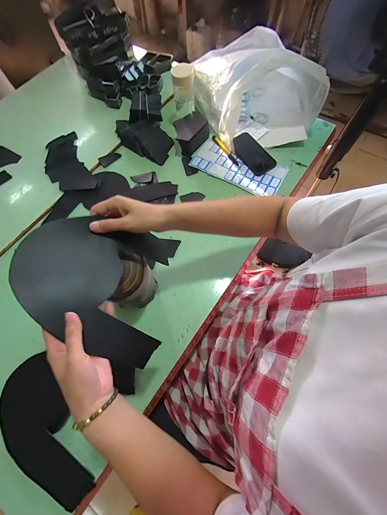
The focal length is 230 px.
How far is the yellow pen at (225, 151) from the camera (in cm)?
66.7
